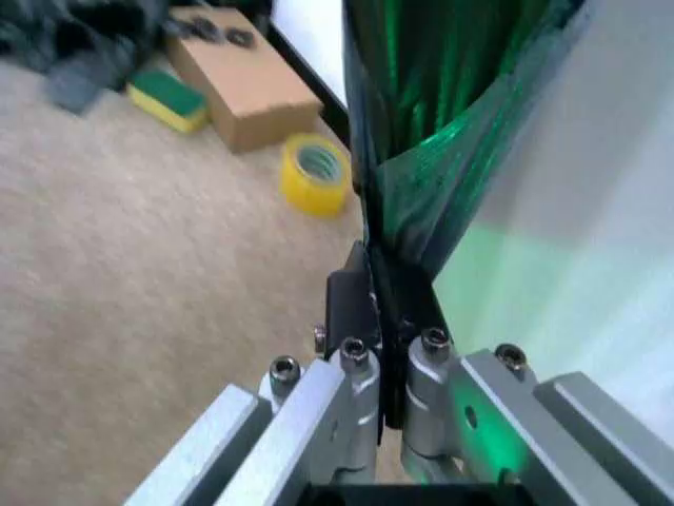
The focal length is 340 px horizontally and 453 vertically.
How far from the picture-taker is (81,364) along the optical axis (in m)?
0.327

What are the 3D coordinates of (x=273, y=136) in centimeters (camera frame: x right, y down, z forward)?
(-10.6, -16.4, 62.7)

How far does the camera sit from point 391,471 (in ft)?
1.161

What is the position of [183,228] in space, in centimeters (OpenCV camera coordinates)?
(-20.0, -2.8, 46.2)

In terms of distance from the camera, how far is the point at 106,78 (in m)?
0.547

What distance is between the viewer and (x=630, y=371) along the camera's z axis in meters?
0.423

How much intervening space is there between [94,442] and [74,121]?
375mm

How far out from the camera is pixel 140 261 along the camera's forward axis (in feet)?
1.350

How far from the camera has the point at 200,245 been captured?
0.458 meters

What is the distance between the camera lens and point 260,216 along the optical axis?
1.731 ft

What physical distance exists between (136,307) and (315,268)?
237mm

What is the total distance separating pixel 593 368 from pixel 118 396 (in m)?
0.572

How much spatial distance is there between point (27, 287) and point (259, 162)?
34.3 cm

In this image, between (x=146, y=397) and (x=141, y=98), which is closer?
(x=146, y=397)

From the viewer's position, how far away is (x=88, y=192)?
17.26 inches

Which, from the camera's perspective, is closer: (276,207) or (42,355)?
(42,355)
